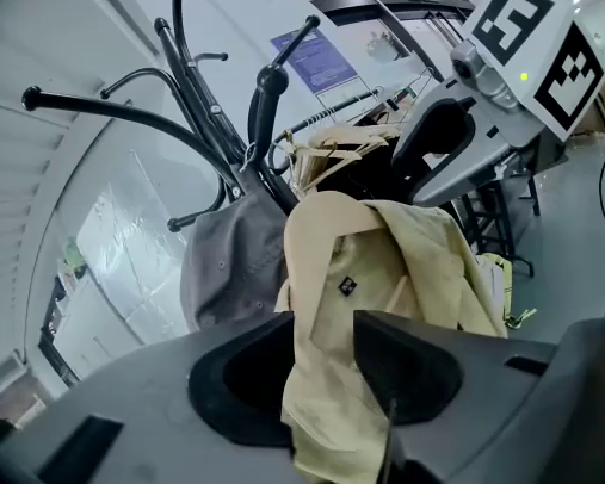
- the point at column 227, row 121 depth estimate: 18 centimeters
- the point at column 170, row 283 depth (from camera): 44 centimeters
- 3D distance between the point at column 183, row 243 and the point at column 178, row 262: 5 centimeters
